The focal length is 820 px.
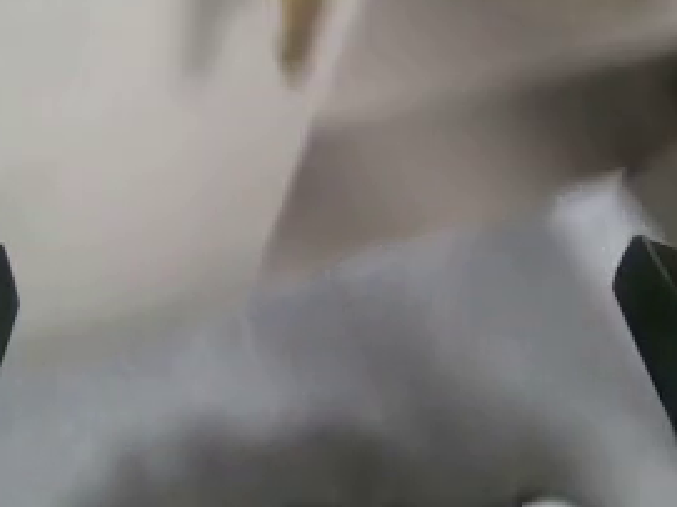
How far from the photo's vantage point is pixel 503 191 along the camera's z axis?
74.3cm

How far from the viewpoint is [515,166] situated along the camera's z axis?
753mm

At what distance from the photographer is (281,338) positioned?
0.796 meters

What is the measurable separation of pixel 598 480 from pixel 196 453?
39.9 cm

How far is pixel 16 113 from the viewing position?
0.271 metres

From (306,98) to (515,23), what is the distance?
0.157 m

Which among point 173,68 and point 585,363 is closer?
point 173,68

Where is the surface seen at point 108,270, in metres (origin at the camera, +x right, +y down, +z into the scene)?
(-0.135, 0.010, 0.466)

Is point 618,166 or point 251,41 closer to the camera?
point 251,41

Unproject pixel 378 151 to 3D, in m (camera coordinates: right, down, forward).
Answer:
(0.033, -0.089, 0.727)

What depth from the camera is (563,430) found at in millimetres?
828

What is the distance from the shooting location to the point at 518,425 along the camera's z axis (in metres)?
0.821

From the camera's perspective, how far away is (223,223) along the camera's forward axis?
1.521 feet

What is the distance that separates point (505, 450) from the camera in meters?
0.810

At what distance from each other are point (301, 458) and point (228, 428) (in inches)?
2.94

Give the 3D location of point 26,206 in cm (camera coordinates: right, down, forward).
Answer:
(-13.4, -2.1, 34.1)

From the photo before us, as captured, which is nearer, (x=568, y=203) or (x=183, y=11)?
(x=183, y=11)

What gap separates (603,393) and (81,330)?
54.1 centimetres

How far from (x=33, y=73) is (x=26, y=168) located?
0.066 metres

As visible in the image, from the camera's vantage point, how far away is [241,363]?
77.9 cm

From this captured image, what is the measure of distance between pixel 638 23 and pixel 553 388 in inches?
17.77
